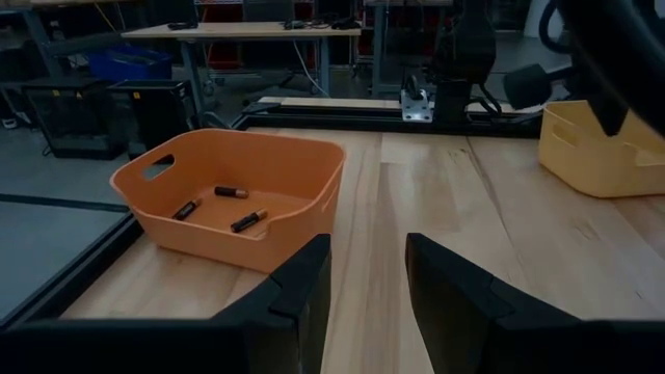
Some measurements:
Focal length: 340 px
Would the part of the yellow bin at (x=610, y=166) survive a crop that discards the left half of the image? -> yes
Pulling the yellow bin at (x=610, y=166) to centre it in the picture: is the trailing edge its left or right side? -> right
